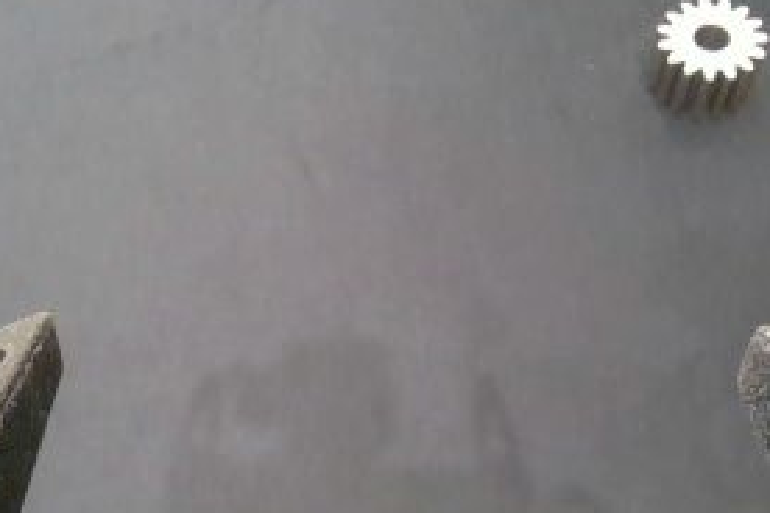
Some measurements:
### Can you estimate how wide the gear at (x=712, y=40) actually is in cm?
That'd be about 4.0 cm.

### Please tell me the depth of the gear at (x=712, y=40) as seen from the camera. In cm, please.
That's 37.0 cm.

